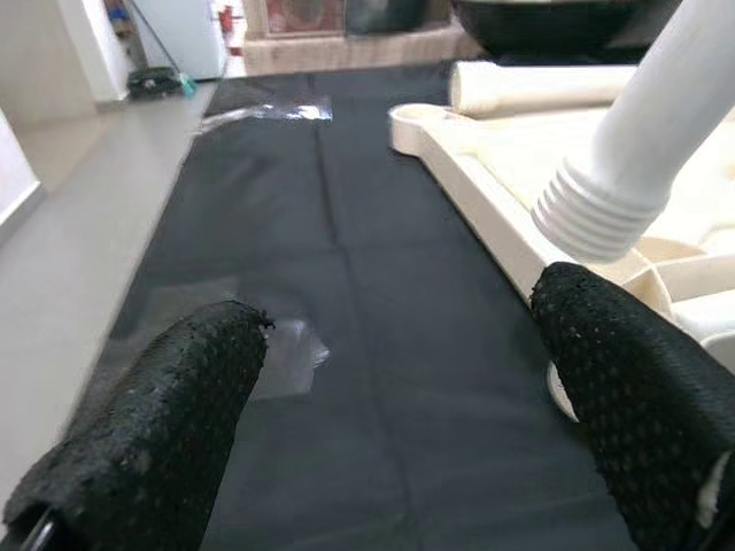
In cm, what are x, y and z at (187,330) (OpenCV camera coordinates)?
(-3.1, 0.9, 7.9)

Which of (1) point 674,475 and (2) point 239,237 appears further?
(2) point 239,237

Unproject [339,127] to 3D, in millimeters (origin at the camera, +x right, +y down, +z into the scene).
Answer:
(-39, -173, 545)

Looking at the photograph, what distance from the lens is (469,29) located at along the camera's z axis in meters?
0.88

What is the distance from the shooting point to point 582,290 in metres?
0.09

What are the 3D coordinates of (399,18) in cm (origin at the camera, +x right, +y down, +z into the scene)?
(5.9, -58.1, 105.0)

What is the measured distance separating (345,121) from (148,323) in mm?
369

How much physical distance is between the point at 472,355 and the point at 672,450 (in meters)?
0.19

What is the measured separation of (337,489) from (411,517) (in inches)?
1.27

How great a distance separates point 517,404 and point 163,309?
0.21 metres

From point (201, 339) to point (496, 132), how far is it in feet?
1.18

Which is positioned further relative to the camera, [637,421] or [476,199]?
[476,199]

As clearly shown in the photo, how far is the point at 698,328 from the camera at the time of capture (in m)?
0.21

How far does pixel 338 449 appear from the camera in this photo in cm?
20.8

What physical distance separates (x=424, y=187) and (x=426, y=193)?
0.035 feet

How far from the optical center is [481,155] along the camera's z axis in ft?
1.27

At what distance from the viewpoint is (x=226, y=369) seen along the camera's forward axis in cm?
8.1

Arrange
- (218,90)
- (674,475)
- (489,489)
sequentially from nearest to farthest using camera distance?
1. (674,475)
2. (489,489)
3. (218,90)

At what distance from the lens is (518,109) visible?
1.483 ft

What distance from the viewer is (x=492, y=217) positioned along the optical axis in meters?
0.33

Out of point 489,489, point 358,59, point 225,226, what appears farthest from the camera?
point 358,59

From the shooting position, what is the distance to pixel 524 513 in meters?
0.18

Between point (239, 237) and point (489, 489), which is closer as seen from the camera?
point (489, 489)
